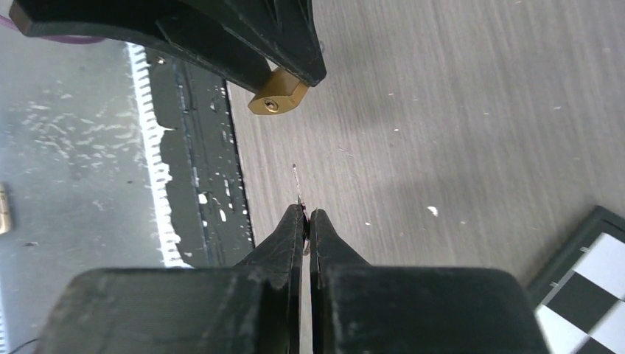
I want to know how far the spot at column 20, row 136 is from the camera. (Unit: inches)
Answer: ~18.7 in
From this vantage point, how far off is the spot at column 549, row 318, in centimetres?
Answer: ~25.0 cm
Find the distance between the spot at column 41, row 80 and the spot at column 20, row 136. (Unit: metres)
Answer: ~0.092 m
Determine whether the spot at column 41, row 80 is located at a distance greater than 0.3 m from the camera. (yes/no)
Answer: yes
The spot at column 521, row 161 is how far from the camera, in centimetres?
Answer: ~27.2 cm
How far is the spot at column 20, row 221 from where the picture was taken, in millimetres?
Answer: ~478 mm
